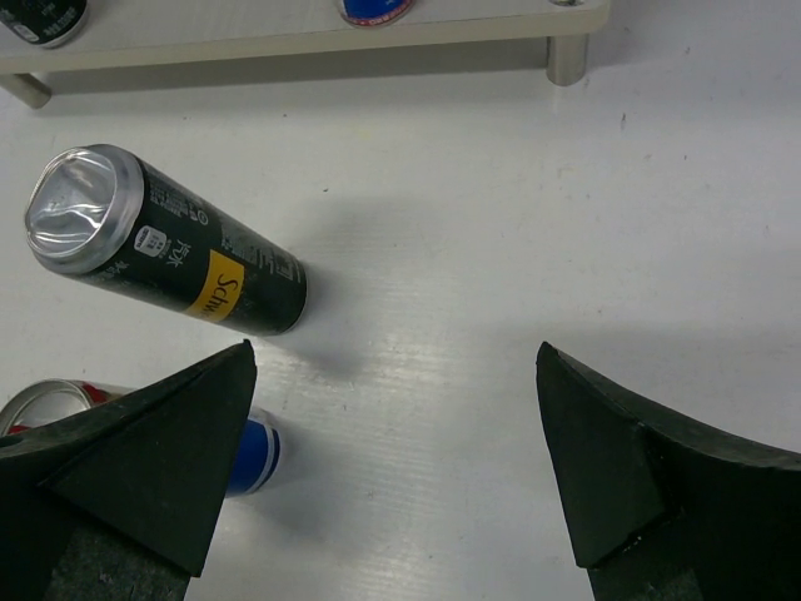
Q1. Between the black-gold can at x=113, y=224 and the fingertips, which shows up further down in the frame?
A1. The fingertips are further down in the frame.

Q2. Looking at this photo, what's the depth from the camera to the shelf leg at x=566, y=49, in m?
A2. Somewhere near 0.285 meters.

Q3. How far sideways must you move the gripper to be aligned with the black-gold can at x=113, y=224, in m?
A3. 0.106 meters to the left.

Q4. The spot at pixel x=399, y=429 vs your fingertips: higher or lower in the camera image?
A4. The spot at pixel x=399, y=429 is lower in the camera image.

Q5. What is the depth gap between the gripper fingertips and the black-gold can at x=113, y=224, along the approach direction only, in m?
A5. 0.055 meters forward.

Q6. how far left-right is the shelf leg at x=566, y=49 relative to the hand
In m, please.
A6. From here, 0.094 meters to the right.

